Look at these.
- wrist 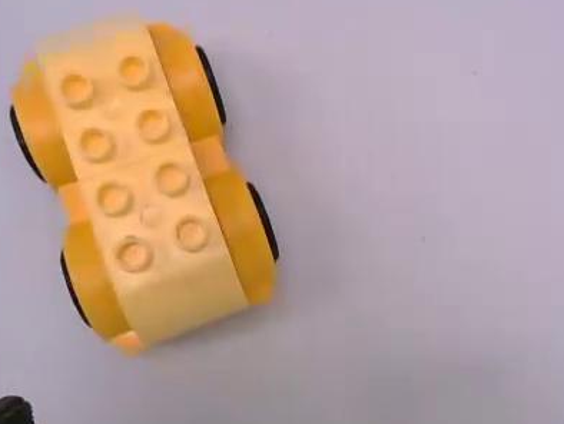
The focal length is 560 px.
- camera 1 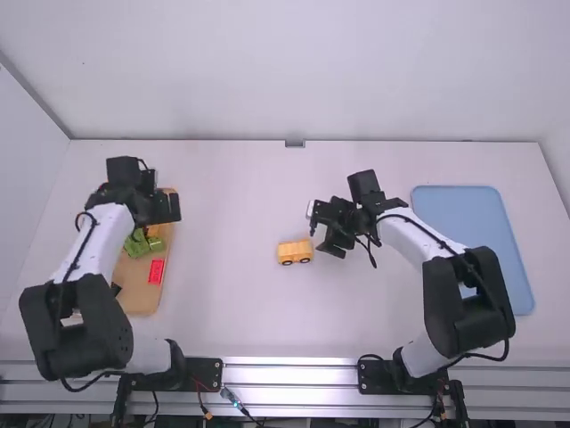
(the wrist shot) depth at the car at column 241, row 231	16.0 cm
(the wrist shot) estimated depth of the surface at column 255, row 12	20.7 cm
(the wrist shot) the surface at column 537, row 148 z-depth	20.7 cm
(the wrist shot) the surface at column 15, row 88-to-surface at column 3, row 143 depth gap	2.6 cm
